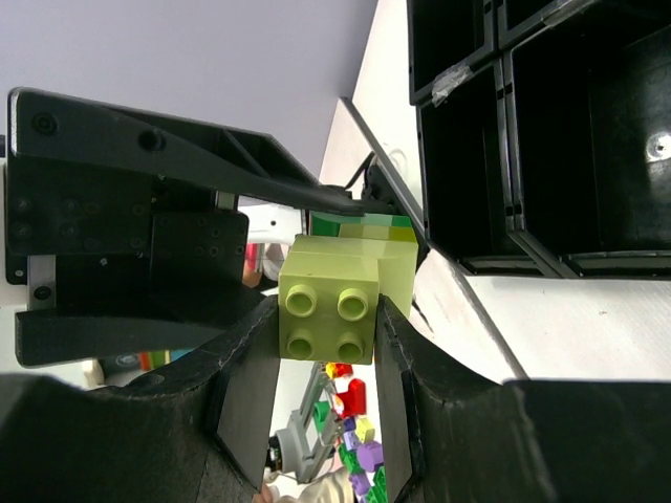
The range from the camera to the spot at [412, 154] is 22.6 inches.
A straight line from the spot at [469, 74] to the spot at [185, 85] would be 20.5 inches long.
Measured in 3D, the distance from the spot at [132, 24] to the spot at [293, 440] is 37.9 inches.
Comparing the spot at [293, 440] with the spot at [132, 24], the object at greater depth is the spot at [293, 440].
The distance from the camera to the spot at [185, 85] is 26.7 inches.
